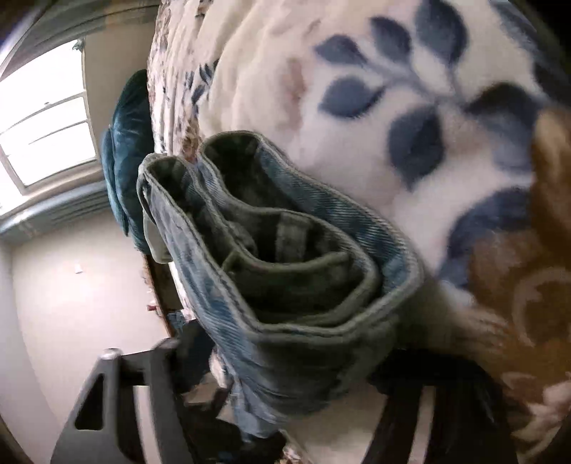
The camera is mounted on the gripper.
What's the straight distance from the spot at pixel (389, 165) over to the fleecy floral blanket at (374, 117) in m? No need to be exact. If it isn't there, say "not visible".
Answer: Approximately 0.02 m.
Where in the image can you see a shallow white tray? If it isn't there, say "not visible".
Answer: not visible
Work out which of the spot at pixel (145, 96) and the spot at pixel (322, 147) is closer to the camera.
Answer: The spot at pixel (322, 147).
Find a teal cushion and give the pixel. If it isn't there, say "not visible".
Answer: (123, 150)
